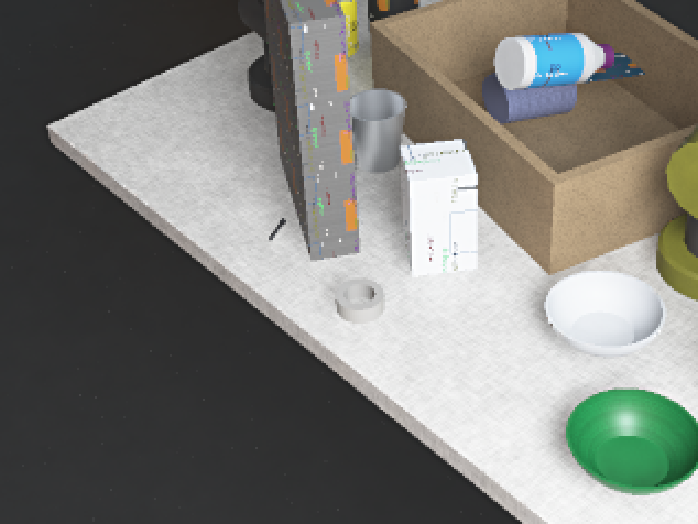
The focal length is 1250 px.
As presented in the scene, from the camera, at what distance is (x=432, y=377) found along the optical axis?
1.244 meters

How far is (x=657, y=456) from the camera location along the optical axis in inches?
45.19

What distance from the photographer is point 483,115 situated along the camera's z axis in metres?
1.381

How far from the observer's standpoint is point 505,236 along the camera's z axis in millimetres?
1407

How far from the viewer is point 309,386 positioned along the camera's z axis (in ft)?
7.095

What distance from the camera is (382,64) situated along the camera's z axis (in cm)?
156.6

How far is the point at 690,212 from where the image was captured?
1.259 m

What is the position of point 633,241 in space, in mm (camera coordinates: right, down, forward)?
(309, -23, 1384)

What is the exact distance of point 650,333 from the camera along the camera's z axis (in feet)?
4.104

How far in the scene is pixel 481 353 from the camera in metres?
1.266

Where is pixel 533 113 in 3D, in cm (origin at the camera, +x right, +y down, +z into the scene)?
(22.5, -18.1, 153.3)

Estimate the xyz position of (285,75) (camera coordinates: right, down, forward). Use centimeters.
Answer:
(-6.8, -19.7, 131.9)
